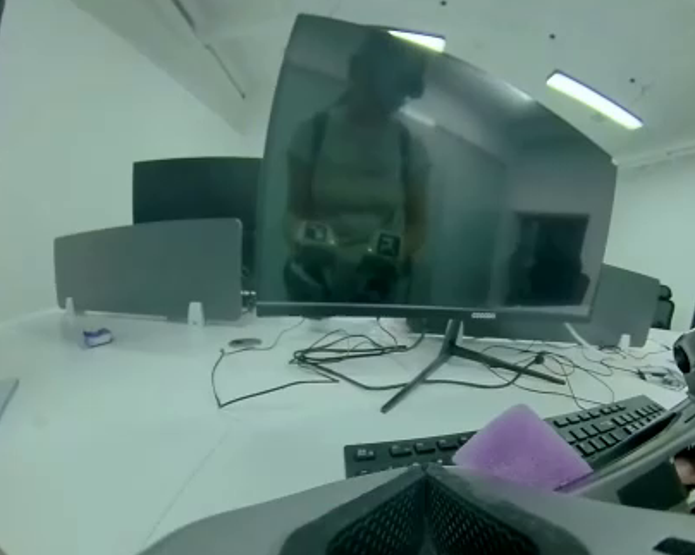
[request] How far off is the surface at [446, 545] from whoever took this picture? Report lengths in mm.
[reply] 58 mm
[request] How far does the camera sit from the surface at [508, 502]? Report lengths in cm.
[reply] 4.7 cm
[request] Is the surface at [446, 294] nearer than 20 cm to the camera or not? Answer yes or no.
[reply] no
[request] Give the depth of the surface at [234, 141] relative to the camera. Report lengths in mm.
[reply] 3475 mm
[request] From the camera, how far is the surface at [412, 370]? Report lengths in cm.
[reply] 39.7 cm
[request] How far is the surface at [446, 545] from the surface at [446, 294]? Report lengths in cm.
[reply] 30.3 cm
